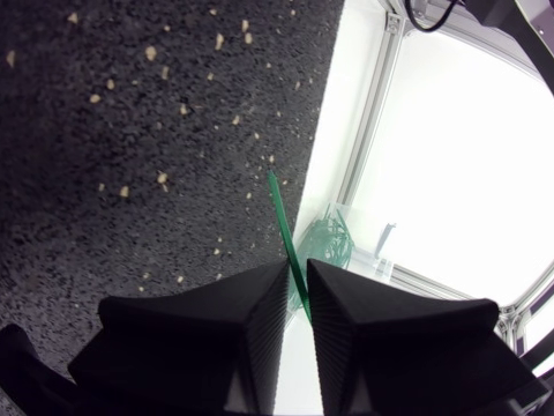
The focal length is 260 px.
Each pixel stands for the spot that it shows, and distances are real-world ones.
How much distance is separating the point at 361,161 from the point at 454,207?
0.949 feet

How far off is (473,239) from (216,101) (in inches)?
30.36

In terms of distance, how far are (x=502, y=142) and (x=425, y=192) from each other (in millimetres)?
255

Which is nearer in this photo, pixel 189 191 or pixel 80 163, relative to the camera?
pixel 80 163

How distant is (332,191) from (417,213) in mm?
269

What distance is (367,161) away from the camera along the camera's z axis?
0.667 meters

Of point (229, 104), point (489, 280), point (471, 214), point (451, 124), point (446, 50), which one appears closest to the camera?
point (229, 104)

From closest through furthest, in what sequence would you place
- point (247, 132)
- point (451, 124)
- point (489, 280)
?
point (247, 132) < point (451, 124) < point (489, 280)

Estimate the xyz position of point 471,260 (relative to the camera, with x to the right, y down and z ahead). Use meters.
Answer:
(0.584, 0.170, 0.627)

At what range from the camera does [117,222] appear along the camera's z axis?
0.100m

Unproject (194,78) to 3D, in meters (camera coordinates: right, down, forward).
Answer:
(-0.039, -0.058, 0.104)

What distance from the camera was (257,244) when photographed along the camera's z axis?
26.6cm

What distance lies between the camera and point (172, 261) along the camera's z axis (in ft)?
0.487

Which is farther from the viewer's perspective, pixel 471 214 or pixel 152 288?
pixel 471 214

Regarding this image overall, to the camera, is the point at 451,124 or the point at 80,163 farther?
the point at 451,124

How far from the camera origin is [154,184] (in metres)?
0.113

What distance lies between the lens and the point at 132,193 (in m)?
0.102

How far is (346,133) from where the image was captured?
49.9 centimetres

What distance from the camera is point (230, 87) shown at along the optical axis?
5.09 inches

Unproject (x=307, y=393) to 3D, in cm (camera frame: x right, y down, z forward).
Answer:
(5.9, 42.9, 49.3)

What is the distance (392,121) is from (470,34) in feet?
0.981

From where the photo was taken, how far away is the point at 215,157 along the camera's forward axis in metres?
0.146

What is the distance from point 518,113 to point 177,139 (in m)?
0.683
